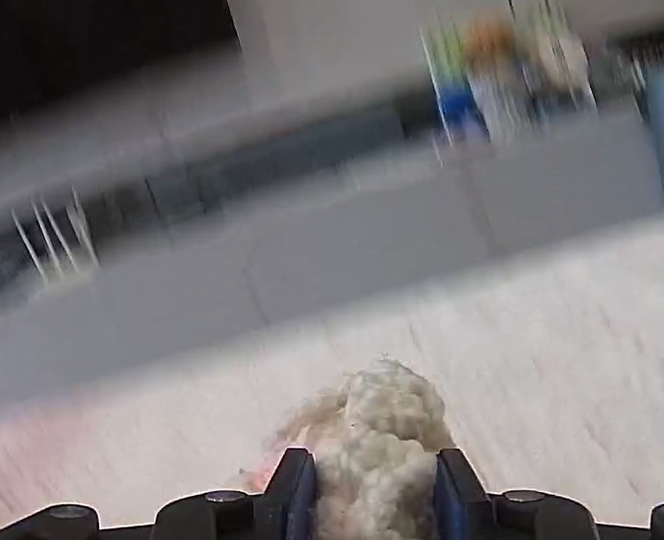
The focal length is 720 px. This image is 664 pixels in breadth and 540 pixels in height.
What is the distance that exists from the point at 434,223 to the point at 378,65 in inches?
17.75

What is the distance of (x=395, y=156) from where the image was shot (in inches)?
71.10

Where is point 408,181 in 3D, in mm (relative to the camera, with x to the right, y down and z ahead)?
(171, -200, 1614)

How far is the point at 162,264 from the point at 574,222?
966 mm

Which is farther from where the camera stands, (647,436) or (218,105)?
(218,105)

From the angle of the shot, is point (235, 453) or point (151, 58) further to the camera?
point (151, 58)

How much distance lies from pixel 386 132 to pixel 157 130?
588 millimetres

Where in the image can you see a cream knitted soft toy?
(389, 422)

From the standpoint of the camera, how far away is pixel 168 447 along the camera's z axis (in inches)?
15.84

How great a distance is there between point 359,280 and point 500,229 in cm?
34.8

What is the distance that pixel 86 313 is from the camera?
166.2 cm

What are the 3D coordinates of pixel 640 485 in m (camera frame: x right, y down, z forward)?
(0.115, 0.081, 0.244)

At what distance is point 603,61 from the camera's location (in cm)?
172.1

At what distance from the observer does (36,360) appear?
168.6cm

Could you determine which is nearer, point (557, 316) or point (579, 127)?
point (557, 316)

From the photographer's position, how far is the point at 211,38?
164.9cm

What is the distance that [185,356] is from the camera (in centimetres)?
169.5

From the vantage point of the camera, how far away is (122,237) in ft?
6.101
